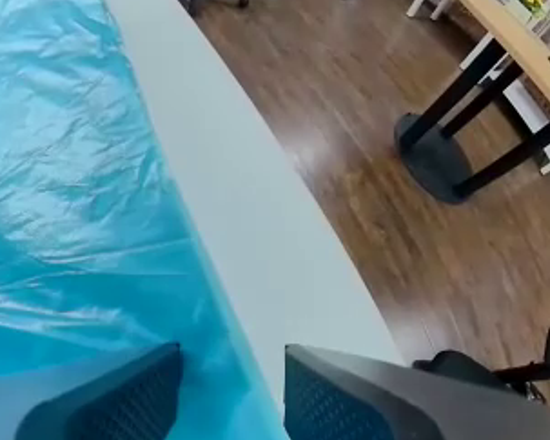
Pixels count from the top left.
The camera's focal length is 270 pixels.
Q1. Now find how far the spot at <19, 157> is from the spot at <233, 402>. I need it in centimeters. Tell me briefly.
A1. The 3D distance between the spot at <233, 402> and the spot at <19, 157> comes to 16.8 cm.

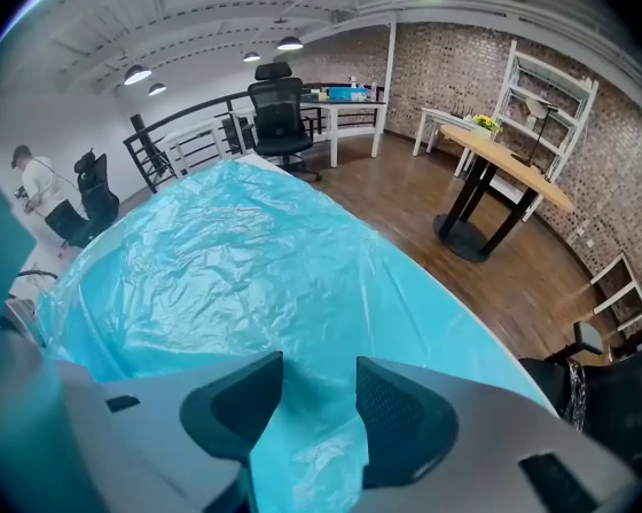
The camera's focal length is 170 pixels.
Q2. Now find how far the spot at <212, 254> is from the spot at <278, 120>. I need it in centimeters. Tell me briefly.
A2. The 3D distance between the spot at <278, 120> and the spot at <212, 254> comes to 191.3 cm.

